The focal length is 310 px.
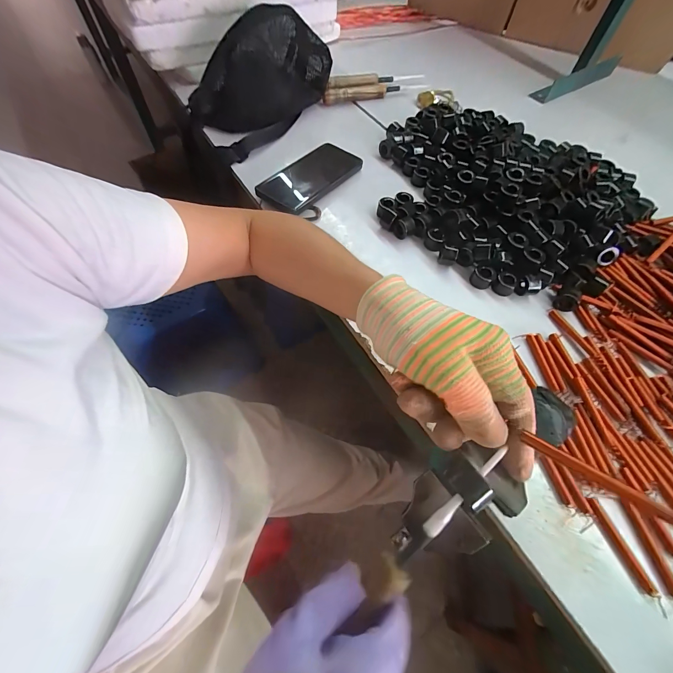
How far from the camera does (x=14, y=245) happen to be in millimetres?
157

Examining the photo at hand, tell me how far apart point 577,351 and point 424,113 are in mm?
449

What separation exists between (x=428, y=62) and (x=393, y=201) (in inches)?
22.87

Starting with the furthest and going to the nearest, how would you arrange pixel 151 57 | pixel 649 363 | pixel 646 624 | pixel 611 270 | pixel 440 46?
pixel 440 46 > pixel 151 57 > pixel 611 270 > pixel 649 363 > pixel 646 624

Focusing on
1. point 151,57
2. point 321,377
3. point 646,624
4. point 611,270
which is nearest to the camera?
point 646,624

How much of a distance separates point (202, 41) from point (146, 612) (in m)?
0.839

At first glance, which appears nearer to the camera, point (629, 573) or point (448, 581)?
point (629, 573)

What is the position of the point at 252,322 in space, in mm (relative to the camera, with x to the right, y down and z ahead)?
(-303, -51, 1137)

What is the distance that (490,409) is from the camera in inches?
7.41

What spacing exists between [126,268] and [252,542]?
1.346 feet

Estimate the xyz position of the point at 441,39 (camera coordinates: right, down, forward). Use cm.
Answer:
(25.7, -72.6, 76.5)

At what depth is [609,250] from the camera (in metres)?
0.392

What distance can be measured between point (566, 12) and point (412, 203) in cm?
67.8

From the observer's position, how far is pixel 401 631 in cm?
18.2

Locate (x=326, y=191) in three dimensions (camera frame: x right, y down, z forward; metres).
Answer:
(-0.015, -0.214, 0.460)

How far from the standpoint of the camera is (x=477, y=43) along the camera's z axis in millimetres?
744

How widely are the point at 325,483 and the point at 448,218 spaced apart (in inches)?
18.97

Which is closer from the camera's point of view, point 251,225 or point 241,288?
point 251,225

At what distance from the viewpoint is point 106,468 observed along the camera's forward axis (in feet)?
0.642

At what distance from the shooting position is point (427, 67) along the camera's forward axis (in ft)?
2.434

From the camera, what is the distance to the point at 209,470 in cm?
36.3

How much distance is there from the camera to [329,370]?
1112mm
